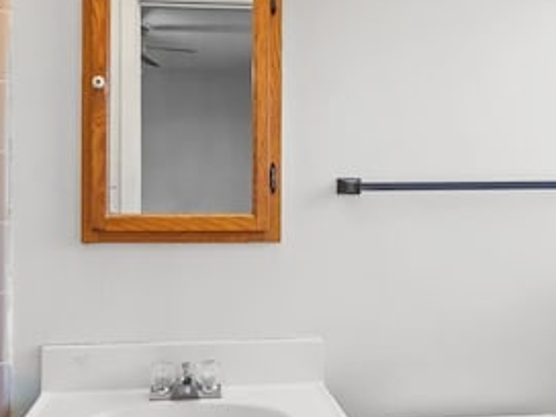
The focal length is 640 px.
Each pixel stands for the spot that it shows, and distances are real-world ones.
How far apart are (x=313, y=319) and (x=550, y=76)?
806mm

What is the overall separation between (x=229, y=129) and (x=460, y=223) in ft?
1.91

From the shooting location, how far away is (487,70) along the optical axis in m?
1.52

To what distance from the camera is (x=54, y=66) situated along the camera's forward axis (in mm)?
1353

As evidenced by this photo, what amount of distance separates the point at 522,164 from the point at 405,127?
0.98 feet

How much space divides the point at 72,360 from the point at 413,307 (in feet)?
2.55

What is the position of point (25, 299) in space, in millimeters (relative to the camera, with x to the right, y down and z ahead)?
(-550, 198, 1359)

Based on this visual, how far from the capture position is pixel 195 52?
1.38 meters

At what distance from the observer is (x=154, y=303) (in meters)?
1.40

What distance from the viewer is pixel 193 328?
4.65ft

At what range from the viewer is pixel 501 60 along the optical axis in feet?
5.00

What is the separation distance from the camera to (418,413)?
1.50m

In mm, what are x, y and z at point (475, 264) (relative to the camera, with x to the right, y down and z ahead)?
(461, 132, 1520)

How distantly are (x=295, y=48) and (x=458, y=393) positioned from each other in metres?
0.89

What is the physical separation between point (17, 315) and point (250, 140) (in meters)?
0.64

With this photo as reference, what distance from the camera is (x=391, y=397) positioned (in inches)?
58.6

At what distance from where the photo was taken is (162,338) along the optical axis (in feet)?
4.61

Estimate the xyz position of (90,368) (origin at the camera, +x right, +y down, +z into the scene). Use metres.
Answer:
(-0.41, 0.35, 1.36)
